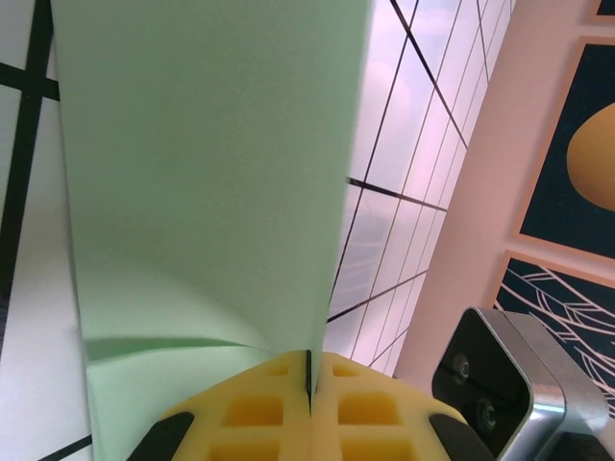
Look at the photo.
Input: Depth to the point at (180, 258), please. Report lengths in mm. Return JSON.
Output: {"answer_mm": 133}
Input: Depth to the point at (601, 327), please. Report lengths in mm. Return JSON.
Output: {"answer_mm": 565}
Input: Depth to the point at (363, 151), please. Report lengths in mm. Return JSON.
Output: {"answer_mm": 237}
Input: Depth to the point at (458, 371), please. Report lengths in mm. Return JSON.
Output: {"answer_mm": 137}
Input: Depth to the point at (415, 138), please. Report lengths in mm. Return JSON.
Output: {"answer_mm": 325}
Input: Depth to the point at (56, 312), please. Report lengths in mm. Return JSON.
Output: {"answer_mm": 96}
